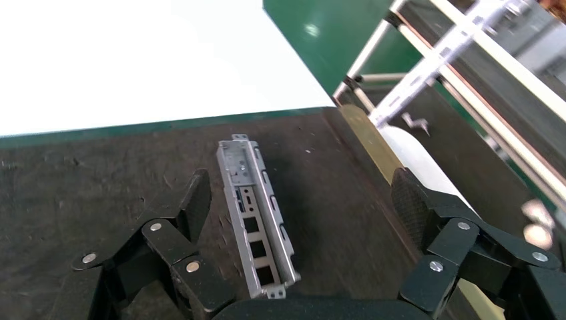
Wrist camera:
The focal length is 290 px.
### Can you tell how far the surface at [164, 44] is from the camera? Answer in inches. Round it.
Depth: 14 inches.

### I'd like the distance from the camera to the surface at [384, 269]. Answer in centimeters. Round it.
Close to 27 centimeters.

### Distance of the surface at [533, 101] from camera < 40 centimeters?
no

